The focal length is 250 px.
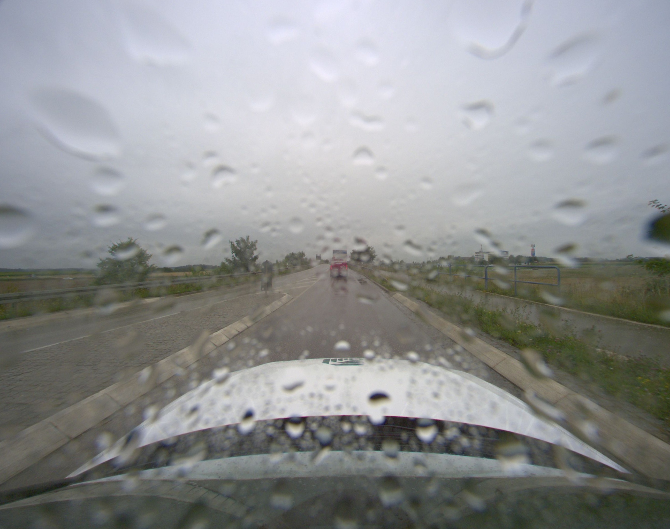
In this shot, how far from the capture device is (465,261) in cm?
3121

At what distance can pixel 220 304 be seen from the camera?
29.5ft

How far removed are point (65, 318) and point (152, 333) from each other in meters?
6.12

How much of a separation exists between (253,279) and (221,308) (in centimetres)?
1562

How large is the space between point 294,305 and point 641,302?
9551 millimetres

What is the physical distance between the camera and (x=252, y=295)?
11434 millimetres

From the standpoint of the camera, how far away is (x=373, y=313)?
7819 mm

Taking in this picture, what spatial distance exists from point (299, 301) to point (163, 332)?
5.73m

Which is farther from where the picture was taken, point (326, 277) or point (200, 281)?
point (326, 277)

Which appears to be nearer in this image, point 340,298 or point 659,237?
point 659,237

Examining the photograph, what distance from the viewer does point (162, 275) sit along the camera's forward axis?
57.9ft

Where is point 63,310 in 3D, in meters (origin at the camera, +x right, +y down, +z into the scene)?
(-9.90, 1.67, 9.00)

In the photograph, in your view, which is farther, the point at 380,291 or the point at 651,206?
the point at 380,291

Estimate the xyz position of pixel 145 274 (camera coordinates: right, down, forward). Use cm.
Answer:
(-1338, 77, 1724)

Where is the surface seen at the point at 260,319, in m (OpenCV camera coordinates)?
(-2.23, 1.57, 7.06)

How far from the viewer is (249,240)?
32.1 m

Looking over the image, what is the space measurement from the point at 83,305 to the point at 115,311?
1996mm

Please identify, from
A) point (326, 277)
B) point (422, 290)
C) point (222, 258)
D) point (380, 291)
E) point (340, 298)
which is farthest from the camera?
point (222, 258)

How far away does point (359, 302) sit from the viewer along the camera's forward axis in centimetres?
988

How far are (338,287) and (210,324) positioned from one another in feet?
66.4

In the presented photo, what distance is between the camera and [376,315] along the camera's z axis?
7.48 meters

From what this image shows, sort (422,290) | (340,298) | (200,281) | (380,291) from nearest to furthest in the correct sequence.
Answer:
(422,290), (380,291), (200,281), (340,298)

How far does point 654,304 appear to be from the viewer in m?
5.86
